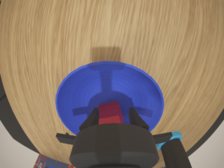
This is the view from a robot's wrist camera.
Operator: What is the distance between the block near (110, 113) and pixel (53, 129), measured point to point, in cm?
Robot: Just about 21.7 centimeters.
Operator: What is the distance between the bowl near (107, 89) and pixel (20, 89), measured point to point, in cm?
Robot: Just about 23.4 centimeters.
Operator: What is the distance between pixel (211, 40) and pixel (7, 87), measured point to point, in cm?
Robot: Just about 55.4 centimeters.
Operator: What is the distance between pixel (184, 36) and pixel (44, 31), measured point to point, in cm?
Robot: Just about 24.6 centimeters.
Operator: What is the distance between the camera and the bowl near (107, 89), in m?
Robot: Approximately 0.169 meters.
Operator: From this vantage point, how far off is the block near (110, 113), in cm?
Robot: I'd estimate 15.1 centimeters.
